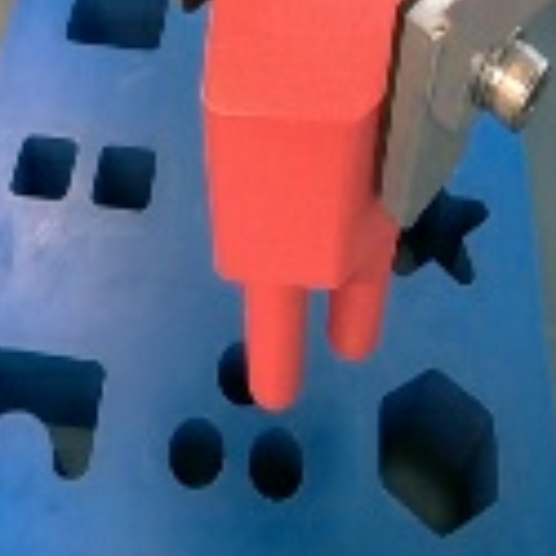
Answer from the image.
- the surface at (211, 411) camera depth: 24 centimeters
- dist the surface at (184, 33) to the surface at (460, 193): 13 centimeters
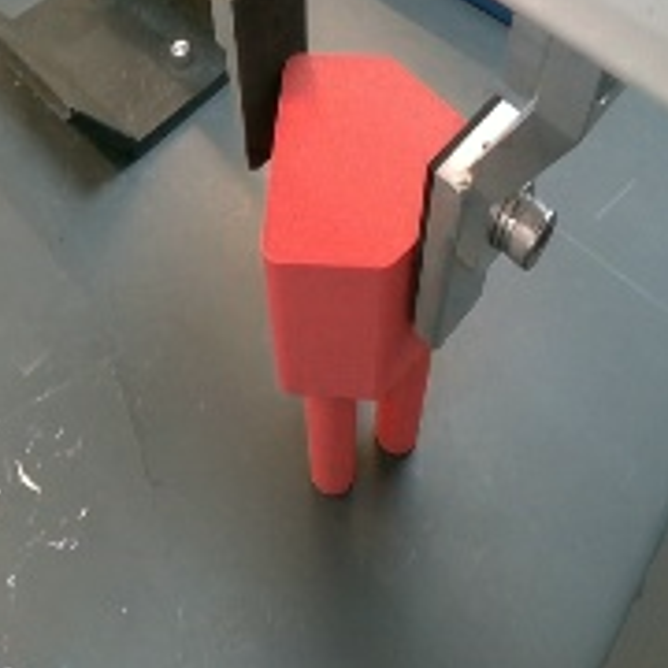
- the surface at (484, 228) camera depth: 12 centimeters
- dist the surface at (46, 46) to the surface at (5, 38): 5 centimeters
